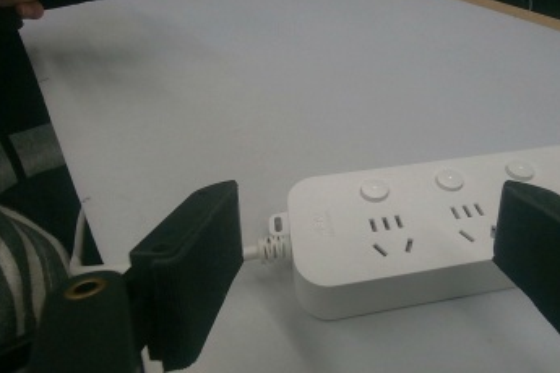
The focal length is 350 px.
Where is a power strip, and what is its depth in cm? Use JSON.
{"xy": [473, 219], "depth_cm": 17.2}
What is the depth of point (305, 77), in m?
0.34
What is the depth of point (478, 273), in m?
0.16
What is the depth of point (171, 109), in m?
0.30
